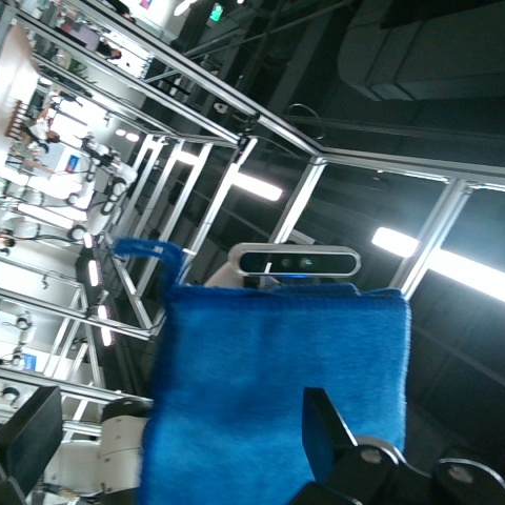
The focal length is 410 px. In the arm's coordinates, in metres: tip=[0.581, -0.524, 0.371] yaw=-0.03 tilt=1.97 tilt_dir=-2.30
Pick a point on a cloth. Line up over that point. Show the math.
Cloth: pixel (241, 351)
Going straight down, the gripper lands: left of the picture
Gap right in the picture: about -0.011 m, after correcting for the viewing angle (in raw pixels, the point is right of the landing spot)
Gap up in the picture: about -0.041 m
Picture right, in the arm's axes = (cos(yaw), sin(yaw)) = (cos(-0.03), sin(-0.03)) = (1.000, -0.030)
Picture up, in the arm's axes = (-sin(yaw), cos(yaw)) = (0.030, 1.000)
Move = gap right * picture right + gap up * picture up = -0.011 * (1.000, -0.030) + (-0.041) * (0.030, 1.000) = (-0.012, -0.041) m
Target = tip + move = (0.581, -0.524) + (-0.012, -0.041) = (0.569, -0.565) m
Length of the move = sqrt((-0.012)^2 + (-0.041)^2) = 0.043 m
Lined up to begin with (within 0.02 m)? 0.043 >= 0.02, so no
